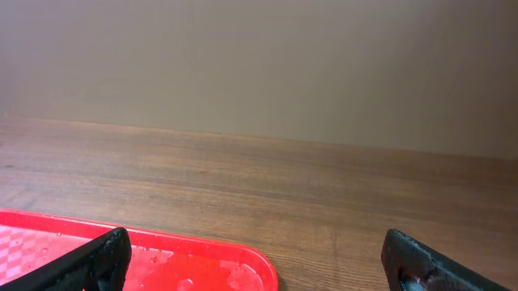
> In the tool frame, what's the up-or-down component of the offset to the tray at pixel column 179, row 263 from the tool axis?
down by 17.5 centimeters
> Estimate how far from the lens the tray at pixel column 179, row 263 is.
approximately 29.8 centimeters
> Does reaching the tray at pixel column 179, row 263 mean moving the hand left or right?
left
